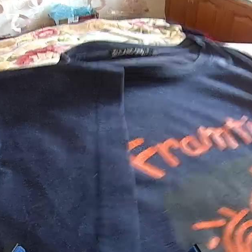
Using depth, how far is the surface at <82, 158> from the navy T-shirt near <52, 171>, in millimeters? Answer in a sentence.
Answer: The Euclidean distance from the surface at <82, 158> to the navy T-shirt near <52, 171> measures 21 millimeters.
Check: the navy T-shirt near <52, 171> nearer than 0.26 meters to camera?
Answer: yes
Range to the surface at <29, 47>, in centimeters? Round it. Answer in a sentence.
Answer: The surface at <29, 47> is at a depth of 101 centimeters.
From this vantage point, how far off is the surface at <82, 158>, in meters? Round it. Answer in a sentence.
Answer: The distance from the camera to the surface at <82, 158> is 0.15 meters.
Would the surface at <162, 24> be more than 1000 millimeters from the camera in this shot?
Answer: yes
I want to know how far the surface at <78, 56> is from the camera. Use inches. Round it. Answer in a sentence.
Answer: The surface at <78, 56> lies at roughly 10 inches from the camera.
